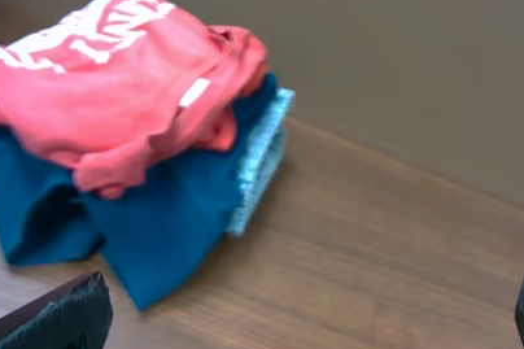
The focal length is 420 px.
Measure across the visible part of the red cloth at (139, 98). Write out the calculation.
Actual size: about 20.2 cm
Edge pixels: (18, 41), (233, 142)
Apparent size = sqrt((233 - 18)^2 + (142 - 41)^2) = 238 px
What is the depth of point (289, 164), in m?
0.543
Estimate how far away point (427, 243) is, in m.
0.507
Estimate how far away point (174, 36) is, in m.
0.397
